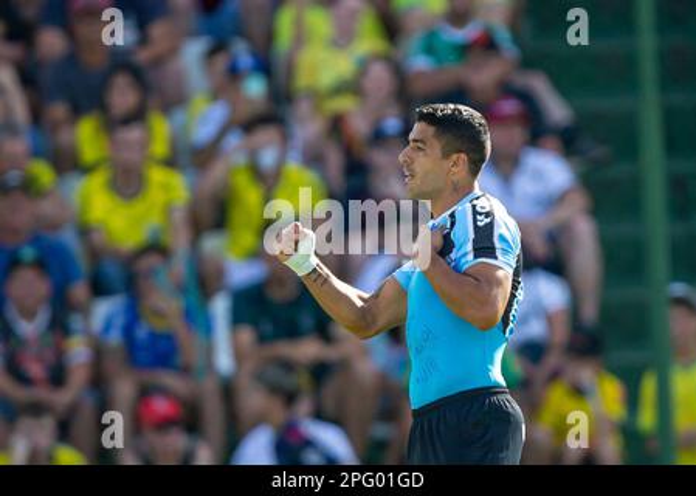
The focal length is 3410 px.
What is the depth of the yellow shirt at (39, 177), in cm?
1952.3
